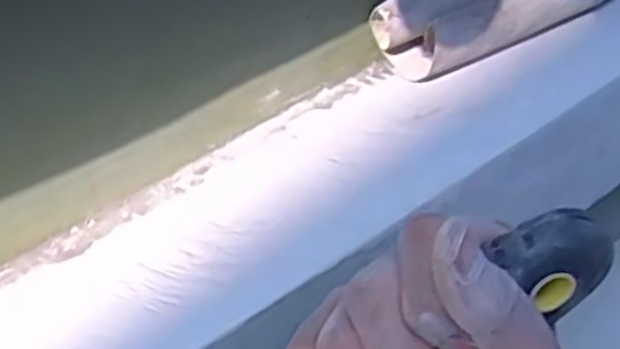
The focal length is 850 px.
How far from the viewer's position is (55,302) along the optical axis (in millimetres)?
317

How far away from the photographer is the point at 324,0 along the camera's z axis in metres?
0.36

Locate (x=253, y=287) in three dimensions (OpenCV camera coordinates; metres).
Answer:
(-0.020, 0.041, 0.310)

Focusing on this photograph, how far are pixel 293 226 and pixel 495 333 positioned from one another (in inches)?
4.75

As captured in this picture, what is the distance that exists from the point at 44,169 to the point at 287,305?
0.10 meters

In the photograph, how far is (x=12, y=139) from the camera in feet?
1.02

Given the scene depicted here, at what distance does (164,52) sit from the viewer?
0.34 metres

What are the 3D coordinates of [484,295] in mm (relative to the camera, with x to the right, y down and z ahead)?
(47, 32, 224)

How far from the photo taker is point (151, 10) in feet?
1.06

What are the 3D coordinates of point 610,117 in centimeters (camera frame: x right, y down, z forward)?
(13.8, -2.6, 38.3)

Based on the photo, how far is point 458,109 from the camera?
1.202 ft

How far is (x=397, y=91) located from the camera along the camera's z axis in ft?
1.26

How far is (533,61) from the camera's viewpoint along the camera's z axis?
380mm

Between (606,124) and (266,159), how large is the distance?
0.519 feet

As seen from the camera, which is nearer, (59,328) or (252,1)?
(59,328)

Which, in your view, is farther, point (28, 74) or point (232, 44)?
point (232, 44)

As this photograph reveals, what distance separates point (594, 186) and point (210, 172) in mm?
186

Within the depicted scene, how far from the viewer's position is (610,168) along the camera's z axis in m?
0.41

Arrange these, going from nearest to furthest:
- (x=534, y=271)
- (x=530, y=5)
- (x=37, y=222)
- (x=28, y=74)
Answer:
1. (x=534, y=271)
2. (x=28, y=74)
3. (x=37, y=222)
4. (x=530, y=5)

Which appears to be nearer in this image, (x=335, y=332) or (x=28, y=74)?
(x=335, y=332)

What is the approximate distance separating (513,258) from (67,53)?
0.17 meters

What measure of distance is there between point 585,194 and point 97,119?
0.23m

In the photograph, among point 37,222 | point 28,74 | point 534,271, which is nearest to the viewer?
point 534,271
